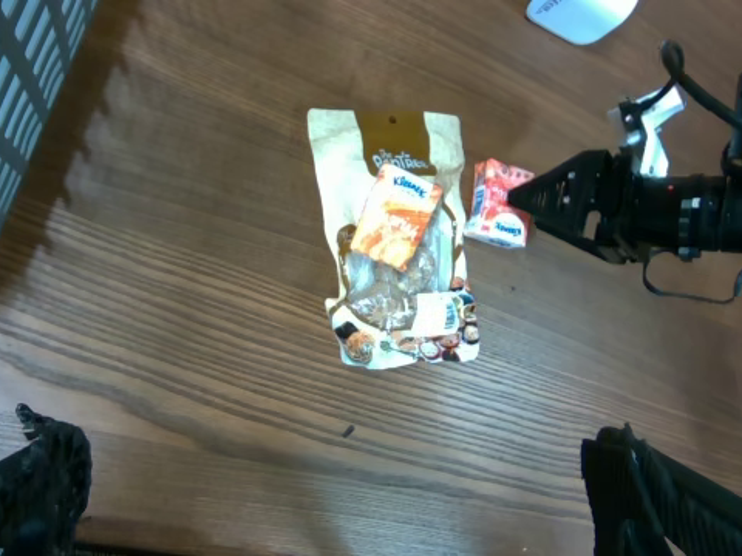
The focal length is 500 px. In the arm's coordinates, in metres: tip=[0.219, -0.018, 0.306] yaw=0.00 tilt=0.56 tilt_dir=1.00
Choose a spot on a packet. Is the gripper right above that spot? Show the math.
Packet: pixel (402, 309)
Where the gripper would land: (208, 322)
Offset right in the image: about 0.159 m
Offset up in the image: about 0.011 m
Image right, in the arm's axes = (cos(yaw), sin(yaw)) = (cos(0.00), sin(0.00)) = (1.000, 0.000)
Image up, in the arm's axes = (-sin(yaw), cos(yaw)) = (0.000, 1.000)
Move = offset right * image right + offset up * image up = 0.159 * (1.000, 0.000) + 0.011 * (0.000, 1.000) = (0.159, 0.011) m
Target = tip + move = (0.219, -0.018) + (0.159, 0.011) = (0.378, -0.007) m
Distance to move = sqrt(0.159^2 + 0.011^2) = 0.159 m
Lined up (within 0.02 m)? 0.159 >= 0.02, so no
